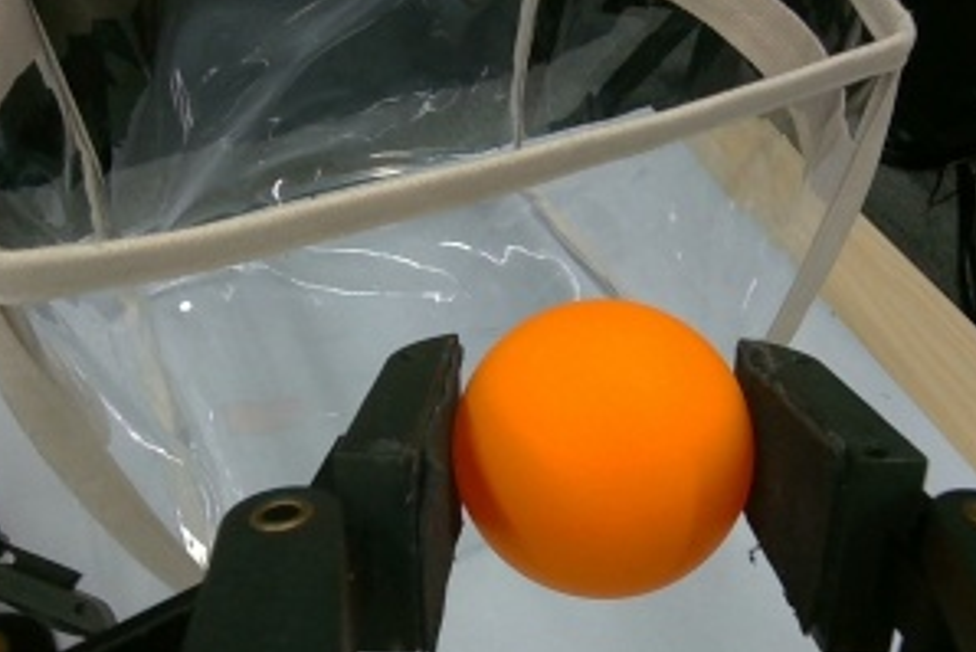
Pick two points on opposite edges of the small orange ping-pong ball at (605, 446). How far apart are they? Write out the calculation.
Actual span ~ 3.8 cm
Opposite edges: (498, 554), (707, 346)
Apparent span = sqrt((707 - 498)**2 + (554 - 346)**2) = 295 px
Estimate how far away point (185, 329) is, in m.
0.368
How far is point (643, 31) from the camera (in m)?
0.336
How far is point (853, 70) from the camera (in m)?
0.188
